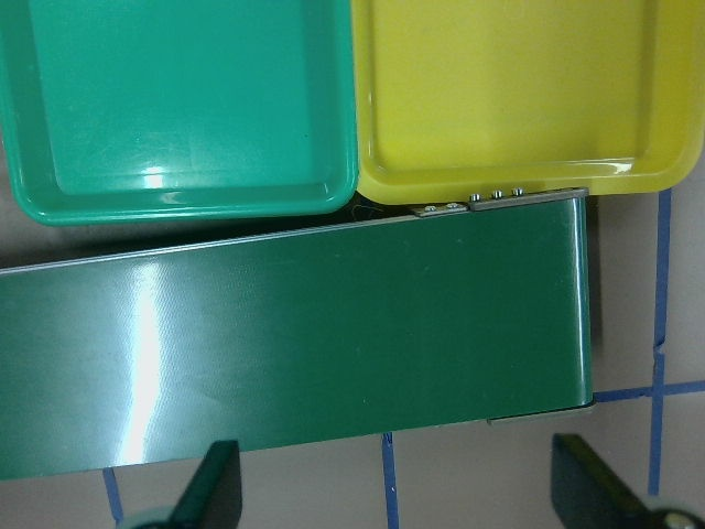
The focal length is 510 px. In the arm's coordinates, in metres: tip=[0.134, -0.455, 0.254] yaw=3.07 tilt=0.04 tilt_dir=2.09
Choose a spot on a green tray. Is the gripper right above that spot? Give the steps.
Green tray: at (155, 109)
Spot straight below the gripper: (366, 309)
Error right in the picture ≈ -0.152 m
Error up in the picture ≈ 0.144 m
Picture right, in the arm's axes = (cos(yaw), sin(yaw)) = (cos(3.07), sin(3.07)) = (-0.997, 0.072)
Picture up, in the arm's axes = (-sin(yaw), cos(yaw)) = (-0.072, -0.997)
Move = error right × picture right + error up × picture up = -0.152 × (-0.997, 0.072) + 0.144 × (-0.072, -0.997) = (0.141, -0.155) m
New position = tip + move = (0.134, -0.455) + (0.141, -0.155) = (0.275, -0.610) m
Distance to move = √(0.141² + (-0.155)²) = 0.210 m
Lined up (within 0.02 m)? 0.210 ≥ 0.02, so no
